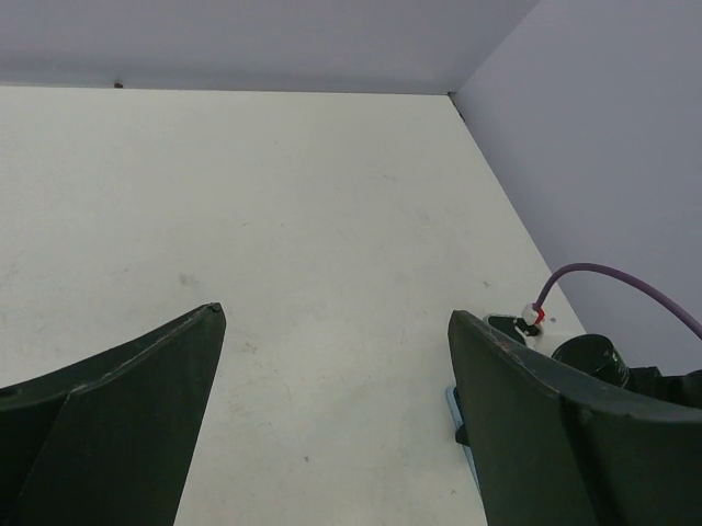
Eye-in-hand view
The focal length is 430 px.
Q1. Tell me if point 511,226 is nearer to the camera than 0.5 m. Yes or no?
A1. no

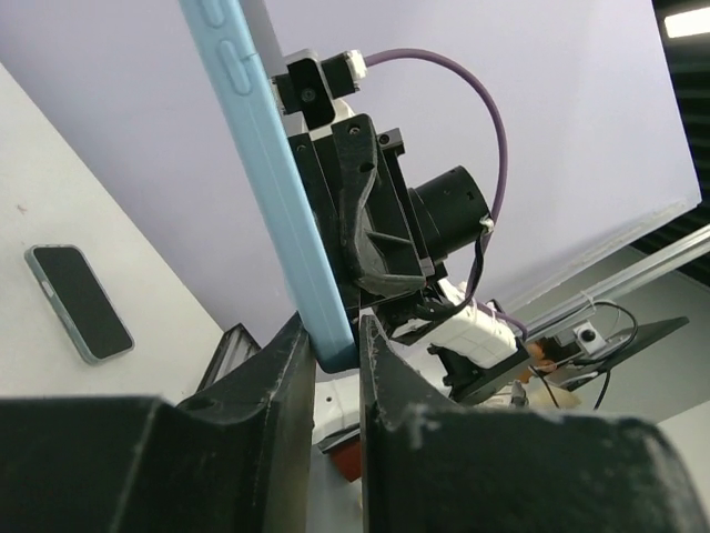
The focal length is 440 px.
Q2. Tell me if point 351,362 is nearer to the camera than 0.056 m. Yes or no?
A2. no

